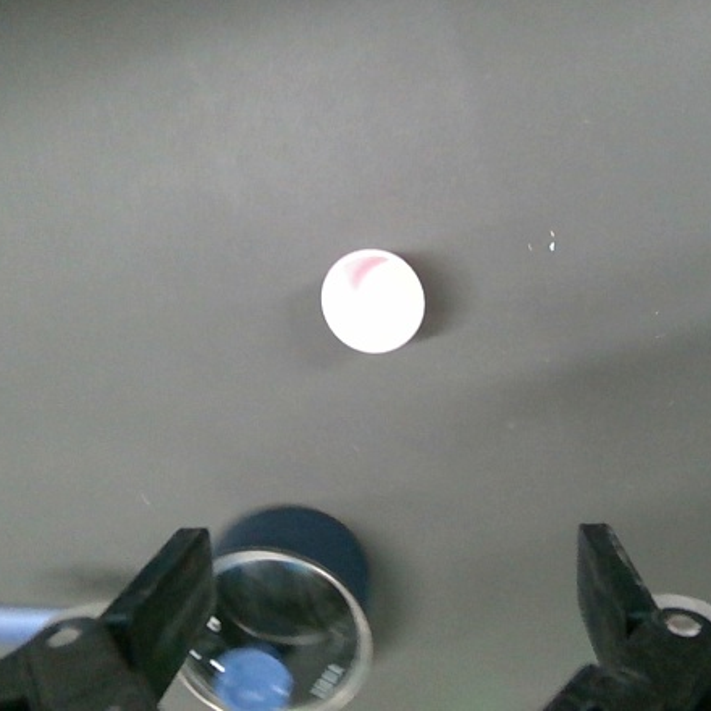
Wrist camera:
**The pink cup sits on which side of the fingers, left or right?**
Left

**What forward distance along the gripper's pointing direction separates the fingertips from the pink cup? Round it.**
Approx. 33 centimeters

